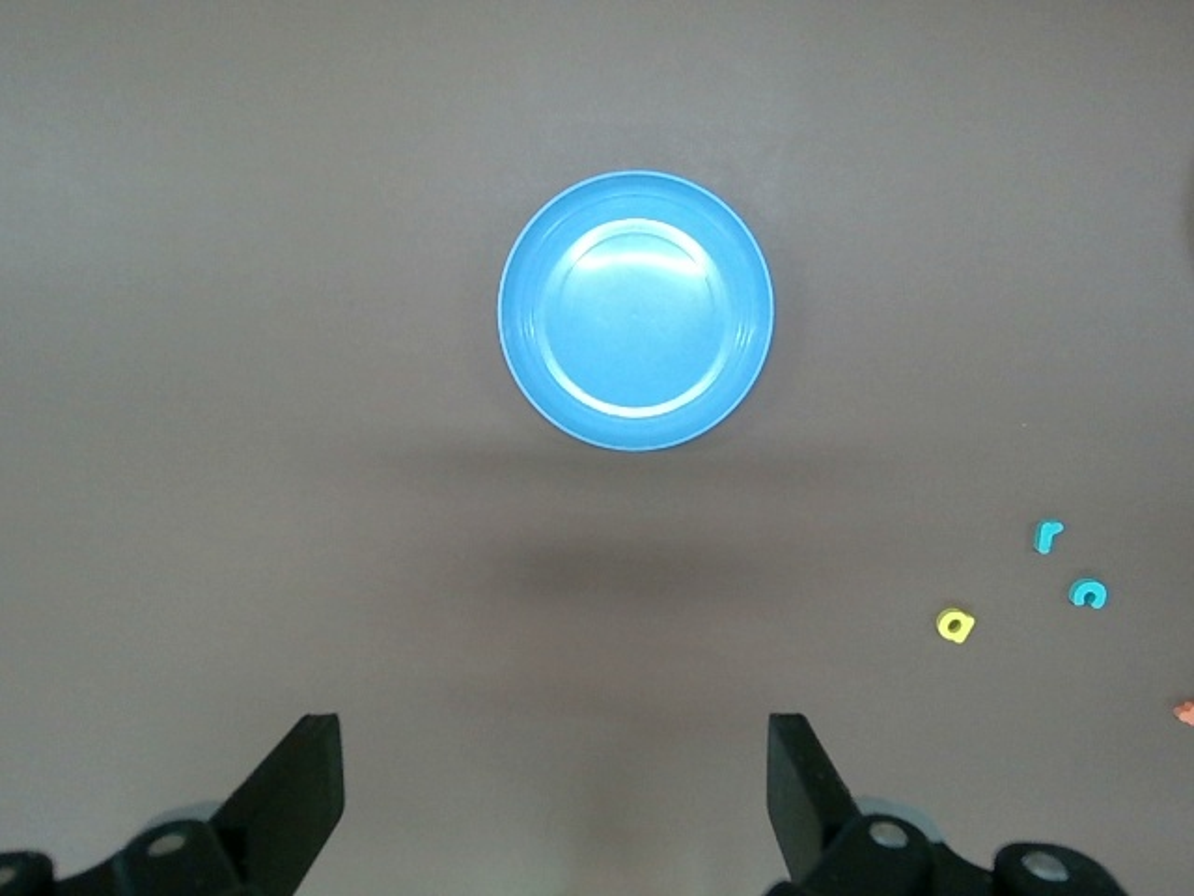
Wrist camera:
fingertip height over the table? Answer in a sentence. The fingertips are 40.5 cm off the table.
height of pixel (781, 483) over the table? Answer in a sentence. Pixel (781, 483) is 0.0 cm above the table.
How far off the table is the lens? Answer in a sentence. The lens's height over the table is 55.2 cm.
